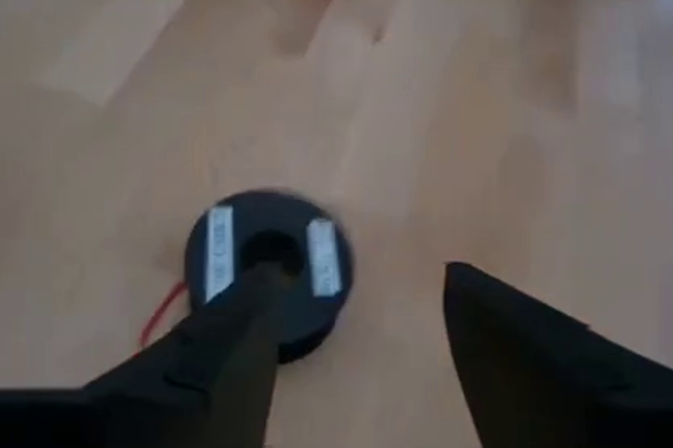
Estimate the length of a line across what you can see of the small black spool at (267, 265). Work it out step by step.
Real size: about 6.6 cm
Endpoints: (197, 224), (340, 308)
Size in the image = sqrt((340 - 197)^2 + (308 - 224)^2) = 166 px
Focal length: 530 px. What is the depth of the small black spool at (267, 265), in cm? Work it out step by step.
Distance = focal length * real size / size in the image = 530 * 6.6 / 166 = 21.1 cm
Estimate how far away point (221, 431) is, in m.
0.063
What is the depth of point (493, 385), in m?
0.082
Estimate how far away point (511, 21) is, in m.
0.371
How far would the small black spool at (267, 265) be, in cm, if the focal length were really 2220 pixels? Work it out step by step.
Distance = focal length * real size / size in the image = 2220 * 6.6 / 166 = 88.3 cm
